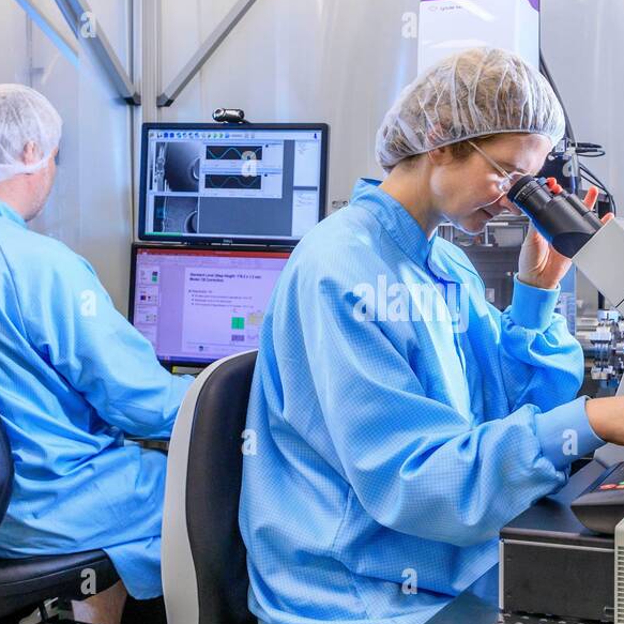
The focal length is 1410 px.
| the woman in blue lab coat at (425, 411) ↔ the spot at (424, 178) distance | 1.6ft. |
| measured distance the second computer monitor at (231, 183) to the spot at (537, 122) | 5.8ft. |
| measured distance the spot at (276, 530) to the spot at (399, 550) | 0.6ft. |
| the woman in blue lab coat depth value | 5.7ft. |
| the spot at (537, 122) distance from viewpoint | 6.8ft. |
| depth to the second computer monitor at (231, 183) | 12.1ft. |
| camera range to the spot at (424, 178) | 6.9ft. |
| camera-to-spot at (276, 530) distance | 6.2ft. |
